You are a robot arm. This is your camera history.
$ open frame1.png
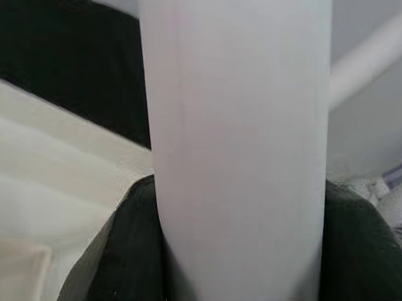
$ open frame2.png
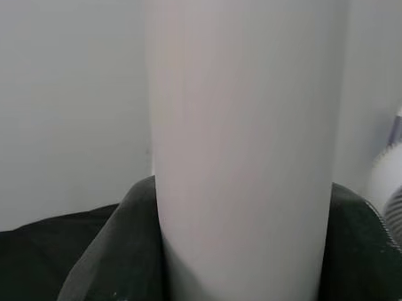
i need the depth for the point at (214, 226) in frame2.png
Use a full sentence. From the lens, the point at (214, 226) in frame2.png is about 6.0 centimeters away.
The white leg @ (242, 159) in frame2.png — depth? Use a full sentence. Looking through the camera, the white leg @ (242, 159) in frame2.png is about 5.8 centimeters away.
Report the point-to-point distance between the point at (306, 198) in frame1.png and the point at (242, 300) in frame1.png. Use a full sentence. Measured in 3D, the distance from the point at (306, 198) in frame1.png to the point at (242, 300) in frame1.png is 2.2 centimeters.
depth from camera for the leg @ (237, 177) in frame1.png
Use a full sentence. The camera is separated from the leg @ (237, 177) in frame1.png by 6.0 centimeters.
